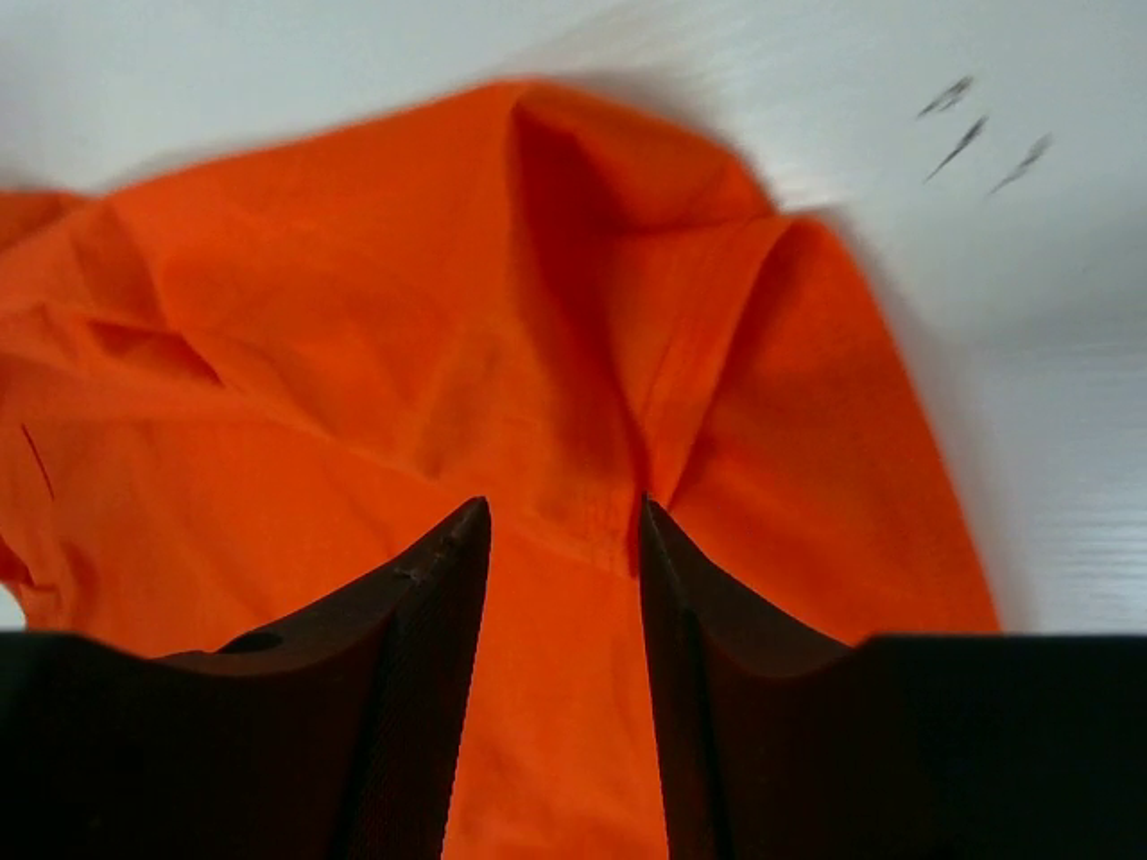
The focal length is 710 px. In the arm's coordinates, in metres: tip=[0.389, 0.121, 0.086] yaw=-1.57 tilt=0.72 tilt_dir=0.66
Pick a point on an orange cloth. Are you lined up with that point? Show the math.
Orange cloth: pixel (556, 448)
Where the gripper would land if lowered straight down: (672, 433)
Gap right in the picture ≈ -0.029 m
Gap up in the picture ≈ -0.004 m
Picture right, in the arm's axes = (cos(yaw), sin(yaw)) = (cos(-1.57), sin(-1.57)) = (0.001, -1.000)
Picture up, in the arm's axes = (-sin(yaw), cos(yaw)) = (1.000, 0.001)
Move = gap right * picture right + gap up * picture up = -0.029 * (0.001, -1.000) + (-0.004) * (1.000, 0.001) = (-0.004, 0.029) m
New position = tip + move = (0.389, 0.121) + (-0.004, 0.029) = (0.385, 0.150) m
Length of the move = sqrt((-0.004)^2 + 0.029^2) = 0.029 m
Lined up (within 0.02 m)? 0.029 >= 0.02, so no
